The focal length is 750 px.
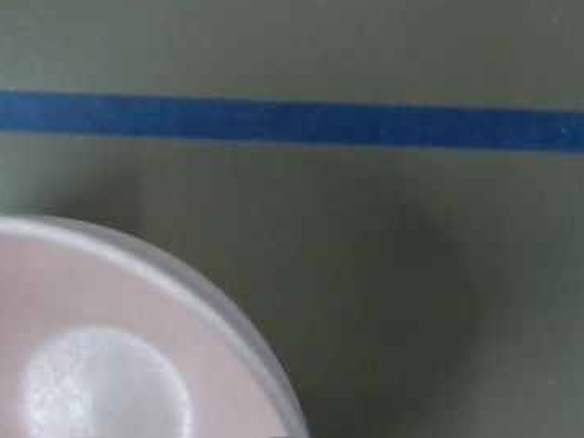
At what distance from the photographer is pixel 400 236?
0.632 feet

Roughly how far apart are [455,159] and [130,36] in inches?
3.37

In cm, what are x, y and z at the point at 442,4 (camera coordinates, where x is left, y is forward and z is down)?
(-3.6, 18.2, -5.1)

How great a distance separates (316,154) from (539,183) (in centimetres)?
5.6

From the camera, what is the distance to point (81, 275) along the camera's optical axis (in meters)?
0.172

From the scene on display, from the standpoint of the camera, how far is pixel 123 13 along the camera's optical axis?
0.180 m

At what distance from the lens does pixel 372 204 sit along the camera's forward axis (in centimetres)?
19.1

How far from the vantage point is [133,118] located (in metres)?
0.185

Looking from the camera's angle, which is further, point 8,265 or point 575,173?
point 575,173

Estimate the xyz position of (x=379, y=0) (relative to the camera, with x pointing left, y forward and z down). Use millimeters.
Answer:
(-21, 181, -52)

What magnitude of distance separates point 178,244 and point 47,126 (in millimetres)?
44

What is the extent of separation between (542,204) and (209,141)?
8.5cm

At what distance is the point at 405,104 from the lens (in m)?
0.186

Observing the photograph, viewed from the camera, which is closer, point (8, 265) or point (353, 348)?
point (8, 265)

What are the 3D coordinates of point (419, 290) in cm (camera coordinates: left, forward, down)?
(-3.3, 19.5, 1.8)

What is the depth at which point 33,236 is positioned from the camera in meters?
0.150

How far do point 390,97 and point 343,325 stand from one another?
0.195ft

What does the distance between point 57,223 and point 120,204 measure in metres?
0.035

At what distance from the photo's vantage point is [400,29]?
0.599ft

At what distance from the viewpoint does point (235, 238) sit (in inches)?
7.55
